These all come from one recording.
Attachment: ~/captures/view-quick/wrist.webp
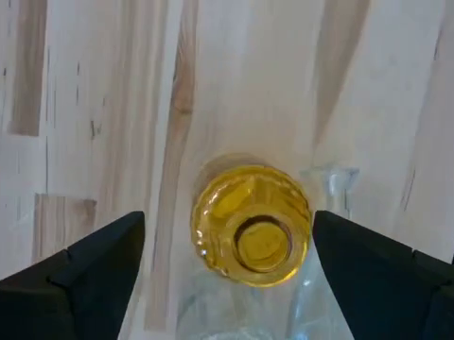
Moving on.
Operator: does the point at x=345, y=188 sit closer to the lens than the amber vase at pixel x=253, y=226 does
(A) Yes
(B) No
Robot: B
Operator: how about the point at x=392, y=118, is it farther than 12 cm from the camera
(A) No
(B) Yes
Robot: B
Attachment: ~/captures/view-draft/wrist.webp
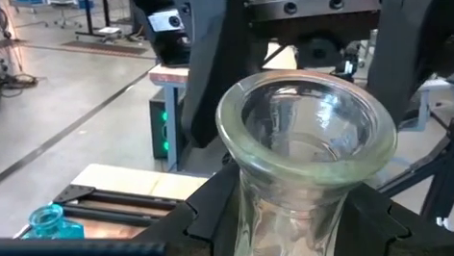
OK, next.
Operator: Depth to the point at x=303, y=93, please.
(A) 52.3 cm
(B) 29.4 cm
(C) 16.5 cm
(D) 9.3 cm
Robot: D
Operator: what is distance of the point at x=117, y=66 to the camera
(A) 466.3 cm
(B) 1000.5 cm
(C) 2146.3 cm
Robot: A
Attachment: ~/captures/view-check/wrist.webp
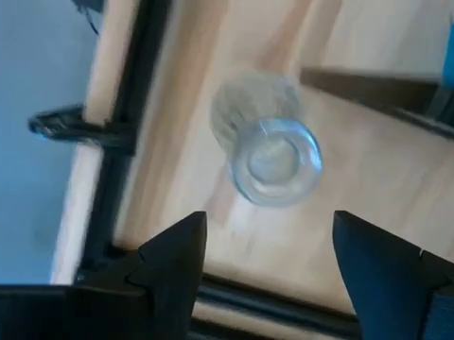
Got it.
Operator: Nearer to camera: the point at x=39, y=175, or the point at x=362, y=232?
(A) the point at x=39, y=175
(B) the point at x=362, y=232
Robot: B
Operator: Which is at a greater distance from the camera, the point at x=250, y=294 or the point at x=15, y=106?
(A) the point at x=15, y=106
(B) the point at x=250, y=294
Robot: A
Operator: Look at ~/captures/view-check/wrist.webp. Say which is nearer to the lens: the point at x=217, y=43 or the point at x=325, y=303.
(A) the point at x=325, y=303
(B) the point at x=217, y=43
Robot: B
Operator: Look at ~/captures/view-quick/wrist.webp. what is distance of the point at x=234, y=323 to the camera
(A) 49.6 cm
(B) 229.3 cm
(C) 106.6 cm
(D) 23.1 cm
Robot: D
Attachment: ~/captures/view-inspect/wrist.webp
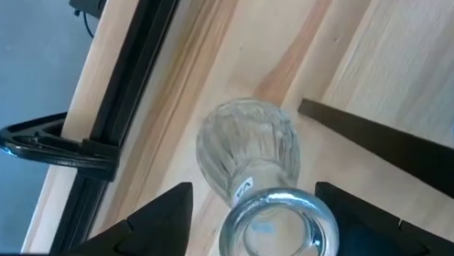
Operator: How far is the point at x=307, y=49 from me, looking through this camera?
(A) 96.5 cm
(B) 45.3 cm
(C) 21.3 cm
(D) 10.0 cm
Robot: C
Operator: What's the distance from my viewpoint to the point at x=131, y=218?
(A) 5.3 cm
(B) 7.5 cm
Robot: B
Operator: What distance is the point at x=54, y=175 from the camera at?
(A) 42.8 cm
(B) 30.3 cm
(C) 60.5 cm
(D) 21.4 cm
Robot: D
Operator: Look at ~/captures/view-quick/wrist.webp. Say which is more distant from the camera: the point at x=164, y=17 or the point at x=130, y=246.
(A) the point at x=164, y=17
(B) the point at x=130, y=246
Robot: A
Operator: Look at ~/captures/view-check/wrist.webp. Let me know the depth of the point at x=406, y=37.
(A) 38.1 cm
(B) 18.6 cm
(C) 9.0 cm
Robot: B
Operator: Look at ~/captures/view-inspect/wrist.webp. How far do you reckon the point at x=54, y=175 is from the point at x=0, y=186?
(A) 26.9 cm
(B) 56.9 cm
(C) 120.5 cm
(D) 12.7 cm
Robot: C
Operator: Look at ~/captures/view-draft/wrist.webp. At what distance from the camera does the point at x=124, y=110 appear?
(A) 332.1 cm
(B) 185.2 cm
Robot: A
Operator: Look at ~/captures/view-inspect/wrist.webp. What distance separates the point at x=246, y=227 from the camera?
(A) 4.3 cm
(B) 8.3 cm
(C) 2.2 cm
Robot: B
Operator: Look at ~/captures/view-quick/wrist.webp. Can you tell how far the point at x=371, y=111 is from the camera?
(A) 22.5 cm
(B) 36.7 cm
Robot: A
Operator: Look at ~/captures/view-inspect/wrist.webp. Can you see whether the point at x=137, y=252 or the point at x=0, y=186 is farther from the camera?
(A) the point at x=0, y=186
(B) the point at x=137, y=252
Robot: A
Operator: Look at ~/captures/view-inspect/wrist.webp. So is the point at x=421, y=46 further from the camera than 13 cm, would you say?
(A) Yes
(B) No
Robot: A
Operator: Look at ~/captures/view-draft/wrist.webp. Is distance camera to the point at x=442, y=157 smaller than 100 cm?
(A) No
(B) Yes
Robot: B
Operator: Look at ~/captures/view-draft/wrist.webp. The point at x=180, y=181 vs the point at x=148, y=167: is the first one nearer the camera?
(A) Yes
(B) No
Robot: A
